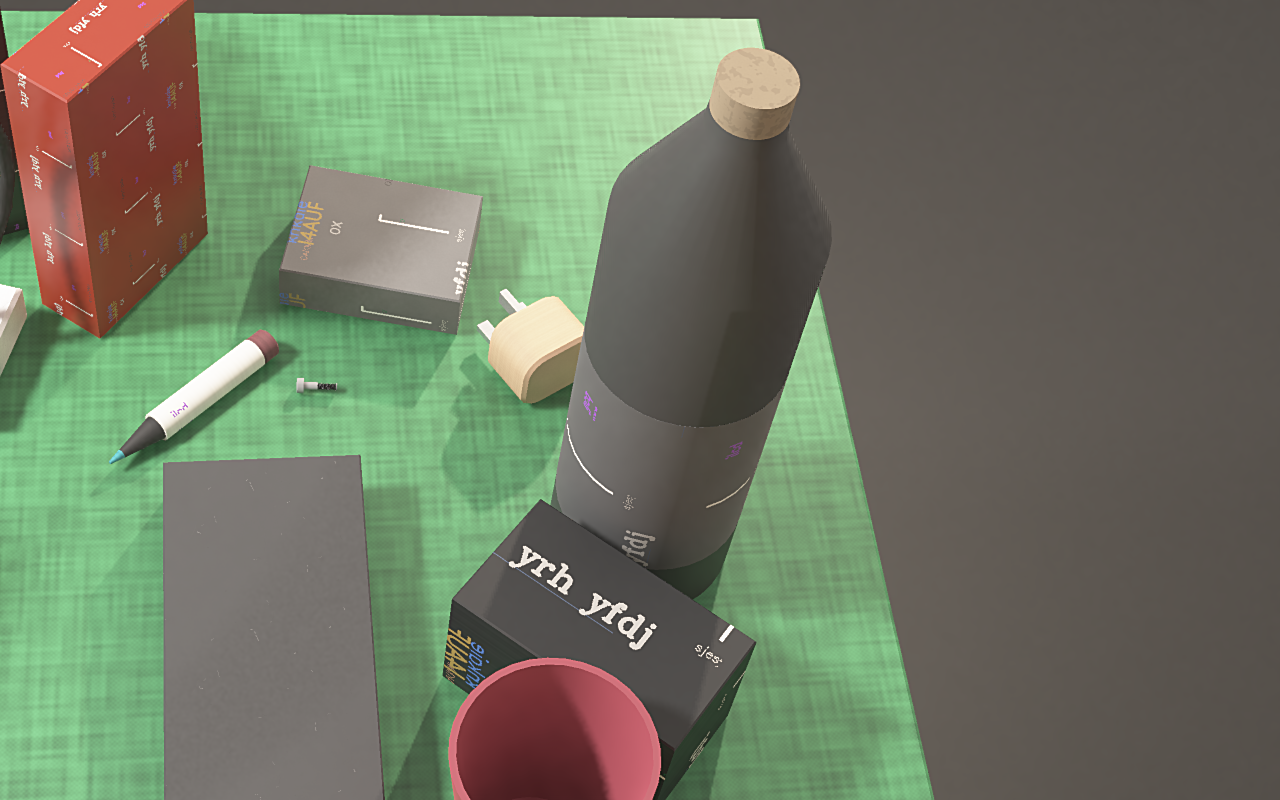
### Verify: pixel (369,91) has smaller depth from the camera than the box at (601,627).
no

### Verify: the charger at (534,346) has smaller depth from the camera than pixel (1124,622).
yes

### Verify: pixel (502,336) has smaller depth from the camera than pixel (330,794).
no

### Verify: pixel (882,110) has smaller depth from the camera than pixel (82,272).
no

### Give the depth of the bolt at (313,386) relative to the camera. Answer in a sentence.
Looking through the camera, the bolt at (313,386) is about 96.7 centimeters away.

